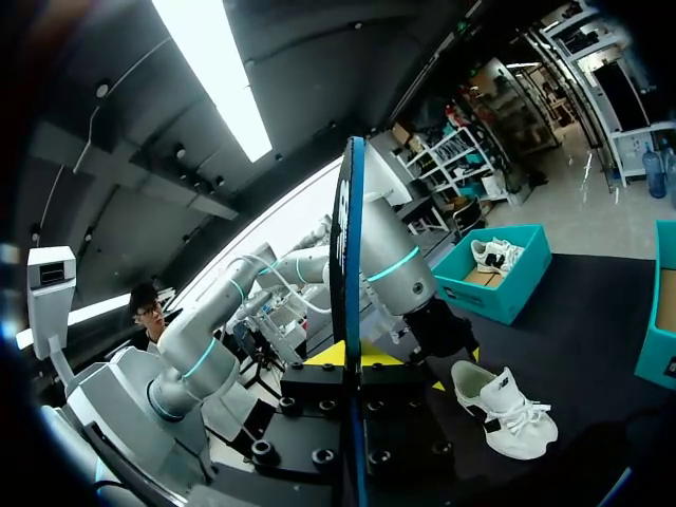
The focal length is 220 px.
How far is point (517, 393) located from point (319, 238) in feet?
5.424

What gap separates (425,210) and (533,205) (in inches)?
71.99

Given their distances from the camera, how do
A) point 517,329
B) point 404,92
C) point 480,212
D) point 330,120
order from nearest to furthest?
point 517,329 < point 480,212 < point 404,92 < point 330,120

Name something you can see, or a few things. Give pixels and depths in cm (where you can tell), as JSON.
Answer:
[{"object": "insole", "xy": [349, 265]}, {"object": "shoe", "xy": [506, 406], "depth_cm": 24.5}]

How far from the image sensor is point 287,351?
6.948ft

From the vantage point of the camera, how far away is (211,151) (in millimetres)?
2517

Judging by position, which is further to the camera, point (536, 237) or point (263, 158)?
point (263, 158)

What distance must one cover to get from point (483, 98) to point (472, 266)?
332.9cm

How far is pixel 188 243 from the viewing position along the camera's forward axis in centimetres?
431.4

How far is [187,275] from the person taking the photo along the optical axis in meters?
4.335

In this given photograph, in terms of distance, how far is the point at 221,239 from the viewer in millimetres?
4499

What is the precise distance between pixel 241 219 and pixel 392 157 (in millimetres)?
3849

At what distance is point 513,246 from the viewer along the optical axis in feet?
2.024

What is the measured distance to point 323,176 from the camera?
485.6cm

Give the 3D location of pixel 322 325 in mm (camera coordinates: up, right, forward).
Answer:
(-488, -237, 1580)

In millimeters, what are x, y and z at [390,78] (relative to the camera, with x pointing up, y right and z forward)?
(3244, 634, 2959)

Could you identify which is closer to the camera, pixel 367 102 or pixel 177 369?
pixel 177 369

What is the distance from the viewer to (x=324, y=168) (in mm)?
4792
